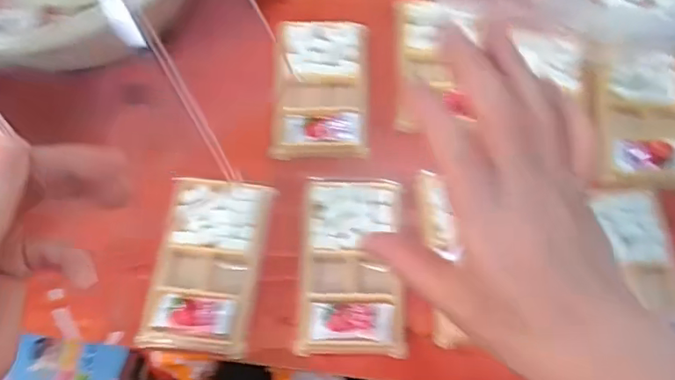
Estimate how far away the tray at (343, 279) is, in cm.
41.2
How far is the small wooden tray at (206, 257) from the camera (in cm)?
41.6
